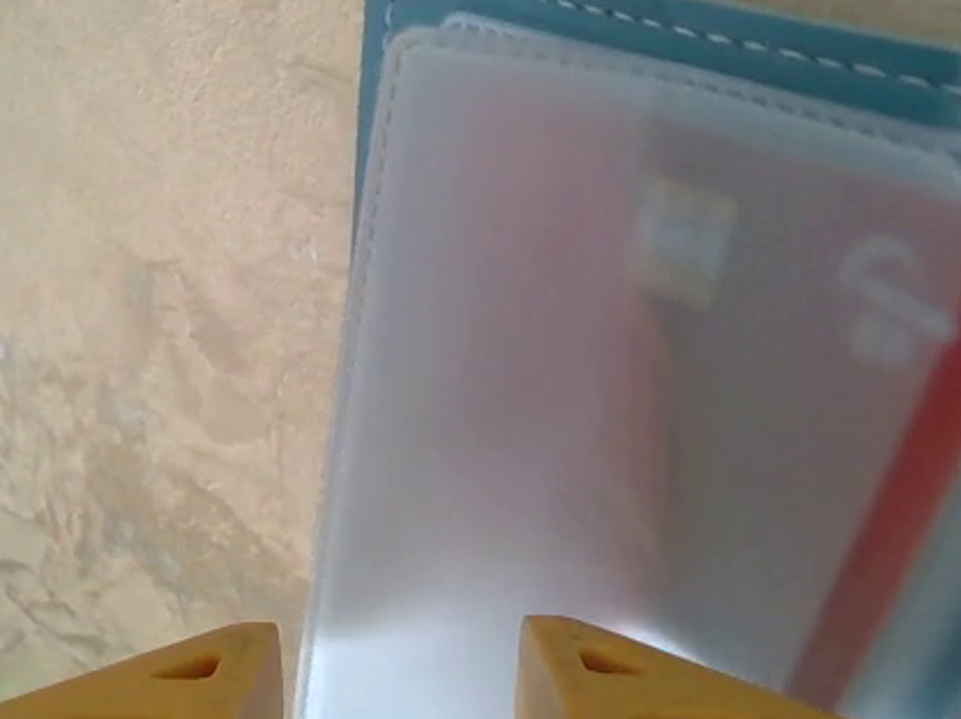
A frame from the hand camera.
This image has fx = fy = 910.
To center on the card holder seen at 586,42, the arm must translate right.
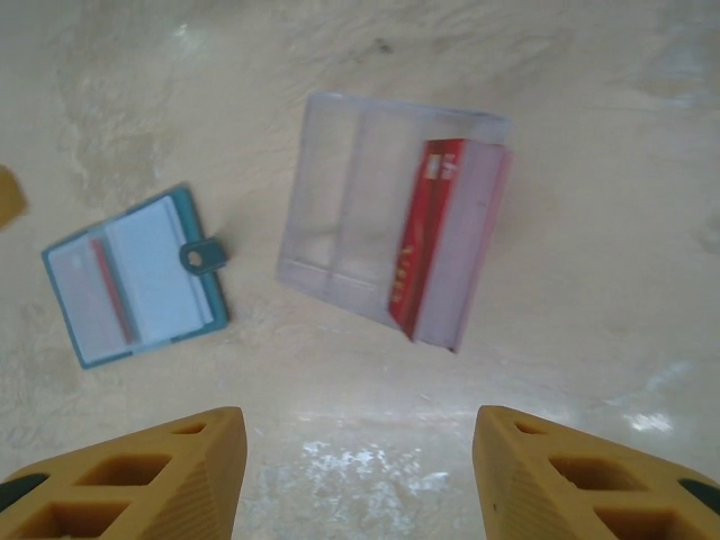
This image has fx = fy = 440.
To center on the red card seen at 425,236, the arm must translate right.
